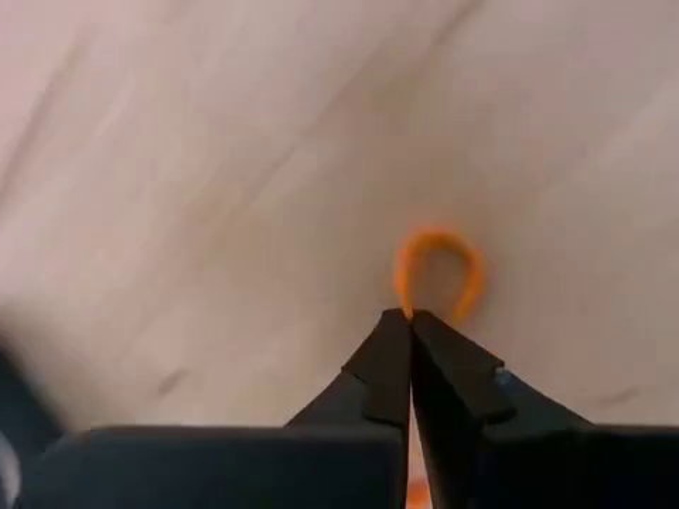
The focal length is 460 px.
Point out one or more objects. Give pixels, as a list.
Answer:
- orange rubber band [437, 272]

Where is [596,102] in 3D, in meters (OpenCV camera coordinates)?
(0.053, -0.031, 0.091)

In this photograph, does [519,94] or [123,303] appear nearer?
[519,94]

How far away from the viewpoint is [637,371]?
11.0cm

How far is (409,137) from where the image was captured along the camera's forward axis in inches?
3.78

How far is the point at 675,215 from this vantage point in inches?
3.81

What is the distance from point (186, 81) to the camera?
0.096m

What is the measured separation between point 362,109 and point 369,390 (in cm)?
5.8

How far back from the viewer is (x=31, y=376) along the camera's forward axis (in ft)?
0.408

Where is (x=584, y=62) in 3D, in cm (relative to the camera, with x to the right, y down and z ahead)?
(4.9, -3.8, 8.8)

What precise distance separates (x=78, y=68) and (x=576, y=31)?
100 mm

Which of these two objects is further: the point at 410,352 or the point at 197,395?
the point at 197,395

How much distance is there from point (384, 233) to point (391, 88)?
3.1 cm

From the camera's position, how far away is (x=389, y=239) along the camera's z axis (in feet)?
0.341

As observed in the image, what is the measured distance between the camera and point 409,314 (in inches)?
4.06

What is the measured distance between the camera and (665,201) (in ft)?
0.315

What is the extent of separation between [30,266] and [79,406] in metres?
0.041
